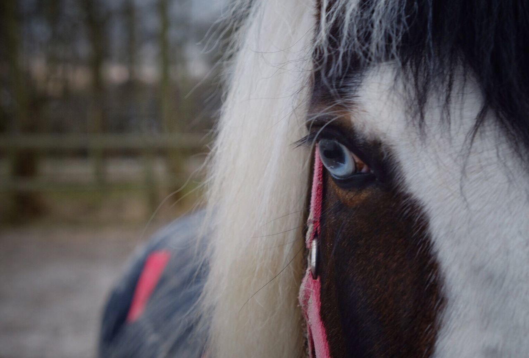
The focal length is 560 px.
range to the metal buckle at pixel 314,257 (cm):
53
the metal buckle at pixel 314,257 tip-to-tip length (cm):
4
